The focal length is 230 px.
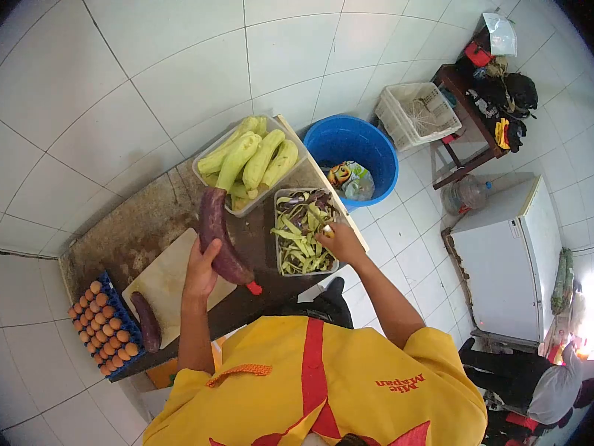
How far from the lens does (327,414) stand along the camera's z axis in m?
0.169

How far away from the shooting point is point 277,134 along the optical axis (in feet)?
1.935

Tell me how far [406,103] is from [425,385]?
1.427m

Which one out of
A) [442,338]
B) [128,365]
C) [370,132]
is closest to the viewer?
[442,338]

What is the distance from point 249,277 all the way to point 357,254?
0.224 meters

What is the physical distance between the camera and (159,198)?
62.4 centimetres

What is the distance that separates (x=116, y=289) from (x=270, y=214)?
0.555 meters

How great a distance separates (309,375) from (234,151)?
475 millimetres

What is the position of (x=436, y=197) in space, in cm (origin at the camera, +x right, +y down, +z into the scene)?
(111.5, -20.5, 156.3)

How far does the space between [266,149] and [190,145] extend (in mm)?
350

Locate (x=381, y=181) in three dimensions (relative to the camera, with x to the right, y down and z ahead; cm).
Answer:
(45.5, -22.2, 115.0)

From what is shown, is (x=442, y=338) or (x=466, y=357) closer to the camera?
(x=442, y=338)

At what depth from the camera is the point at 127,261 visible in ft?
1.845

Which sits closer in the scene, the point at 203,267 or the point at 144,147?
the point at 203,267

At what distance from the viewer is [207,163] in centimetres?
52.8

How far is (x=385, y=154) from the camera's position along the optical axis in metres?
1.095

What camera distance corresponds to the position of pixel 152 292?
54.5cm

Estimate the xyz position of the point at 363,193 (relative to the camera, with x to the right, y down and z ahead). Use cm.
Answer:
(35.4, -15.6, 117.2)

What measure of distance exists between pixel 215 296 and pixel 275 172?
0.366 metres

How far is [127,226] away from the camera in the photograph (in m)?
0.589

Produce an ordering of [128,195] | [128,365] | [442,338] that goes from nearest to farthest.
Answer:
1. [442,338]
2. [128,365]
3. [128,195]

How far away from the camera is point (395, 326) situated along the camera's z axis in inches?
15.11
